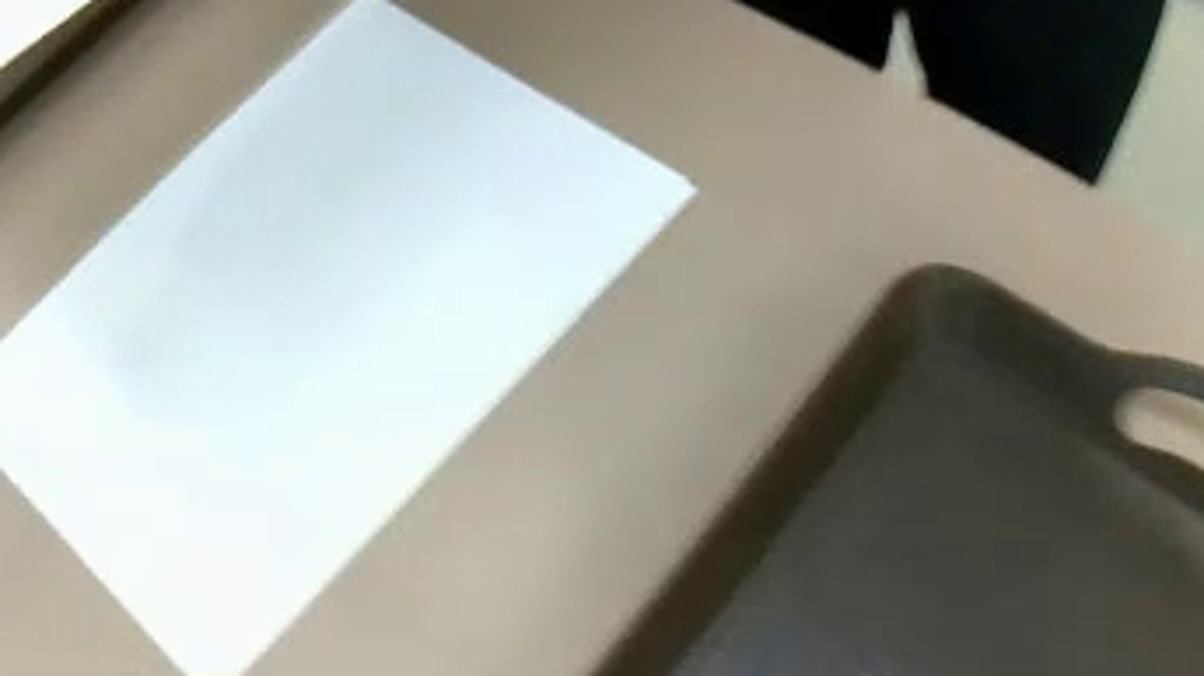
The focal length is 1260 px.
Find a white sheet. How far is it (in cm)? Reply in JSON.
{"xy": [274, 348], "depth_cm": 54.7}
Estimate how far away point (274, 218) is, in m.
0.580
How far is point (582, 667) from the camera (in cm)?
45.6
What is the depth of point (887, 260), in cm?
51.2
